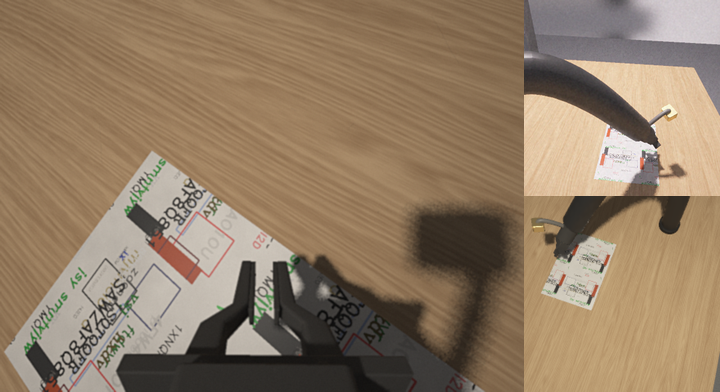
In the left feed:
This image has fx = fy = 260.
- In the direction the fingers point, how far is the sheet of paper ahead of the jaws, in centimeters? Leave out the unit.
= 4
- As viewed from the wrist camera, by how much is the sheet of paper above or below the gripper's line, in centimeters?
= 6 down
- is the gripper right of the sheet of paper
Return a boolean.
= true
